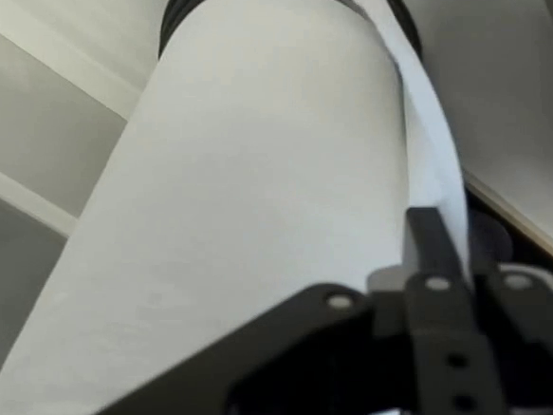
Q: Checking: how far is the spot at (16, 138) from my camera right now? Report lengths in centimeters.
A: 41.7 centimeters.
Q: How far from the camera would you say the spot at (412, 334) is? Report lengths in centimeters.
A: 10.6 centimeters.
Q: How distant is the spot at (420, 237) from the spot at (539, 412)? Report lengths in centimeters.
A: 5.6 centimeters.
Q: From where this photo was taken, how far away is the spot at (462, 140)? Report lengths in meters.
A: 0.465 meters.
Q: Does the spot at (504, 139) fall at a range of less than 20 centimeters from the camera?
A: No.
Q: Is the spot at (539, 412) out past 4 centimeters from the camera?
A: Yes.
